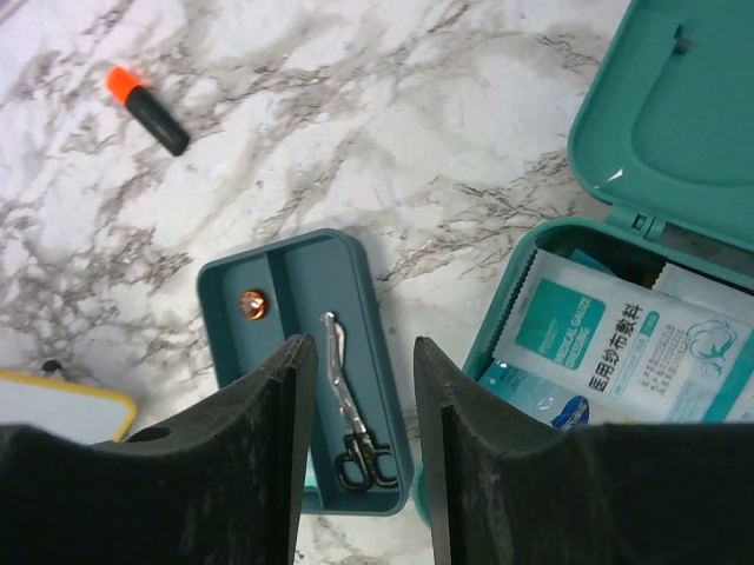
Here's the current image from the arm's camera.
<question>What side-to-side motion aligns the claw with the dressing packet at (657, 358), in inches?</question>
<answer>Right 5.0 inches</answer>
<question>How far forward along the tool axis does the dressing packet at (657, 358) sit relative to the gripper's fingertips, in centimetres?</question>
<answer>2.4 centimetres</answer>
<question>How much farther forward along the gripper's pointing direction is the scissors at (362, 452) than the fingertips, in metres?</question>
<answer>0.055 metres</answer>
